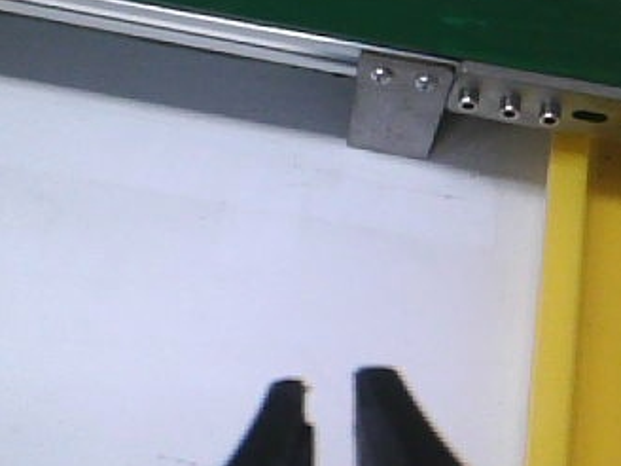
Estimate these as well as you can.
- How far does the spot at pixel (214, 93) sit from the spot at pixel (570, 396)? Use cm. Roughly is fine.
- 18 cm.
- how far the spot at pixel (82, 65) from the spot at pixel (150, 6)
Use cm. Roughly is fine.
- 8 cm.
- How much distance lies between the spot at pixel (409, 76) and the spot at pixel (301, 290), point to point? Use cm. Roughly is fine.
- 9 cm.
- camera to the spot at pixel (110, 0) distance pls
Use cm. Roughly is fine.
- 32 cm.
- Which is further off, the spot at pixel (409, 76) or the spot at pixel (214, 93)?
- The spot at pixel (214, 93).
